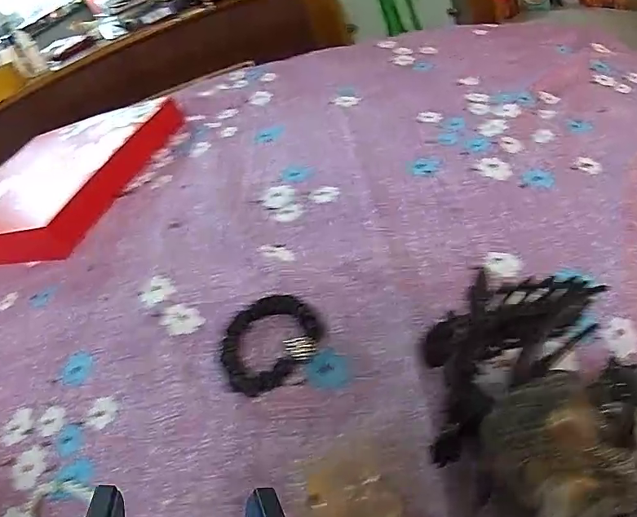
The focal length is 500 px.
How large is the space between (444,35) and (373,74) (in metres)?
0.14

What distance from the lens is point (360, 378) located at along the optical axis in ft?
0.72

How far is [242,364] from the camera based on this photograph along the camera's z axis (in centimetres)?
23.7

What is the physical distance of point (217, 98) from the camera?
0.55 m

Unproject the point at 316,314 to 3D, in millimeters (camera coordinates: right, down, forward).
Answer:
(-1, 28, 251)

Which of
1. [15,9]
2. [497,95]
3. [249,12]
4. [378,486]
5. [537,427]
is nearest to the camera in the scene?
[537,427]

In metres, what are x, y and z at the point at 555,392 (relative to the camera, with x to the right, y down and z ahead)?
(0.070, 0.033, 0.130)

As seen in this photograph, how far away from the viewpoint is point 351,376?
0.726 feet

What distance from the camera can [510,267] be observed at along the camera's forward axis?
25.2 centimetres

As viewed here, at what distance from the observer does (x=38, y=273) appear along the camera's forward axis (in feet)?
1.21

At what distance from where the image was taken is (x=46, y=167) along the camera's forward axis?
18.44 inches

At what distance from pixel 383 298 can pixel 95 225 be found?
272mm

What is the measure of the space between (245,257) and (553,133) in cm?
25.3

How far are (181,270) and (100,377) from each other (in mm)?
89

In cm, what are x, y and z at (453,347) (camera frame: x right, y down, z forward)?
(5.0, 3.0, 17.7)

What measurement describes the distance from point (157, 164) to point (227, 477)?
1.141ft

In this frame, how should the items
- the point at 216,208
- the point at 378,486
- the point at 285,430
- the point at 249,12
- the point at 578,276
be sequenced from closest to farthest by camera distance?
the point at 378,486, the point at 285,430, the point at 578,276, the point at 216,208, the point at 249,12

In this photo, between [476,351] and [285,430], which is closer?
[476,351]

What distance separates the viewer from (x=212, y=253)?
0.32m

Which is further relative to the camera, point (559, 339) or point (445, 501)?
point (559, 339)

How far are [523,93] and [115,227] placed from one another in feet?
1.23

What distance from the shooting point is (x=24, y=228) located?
0.36m
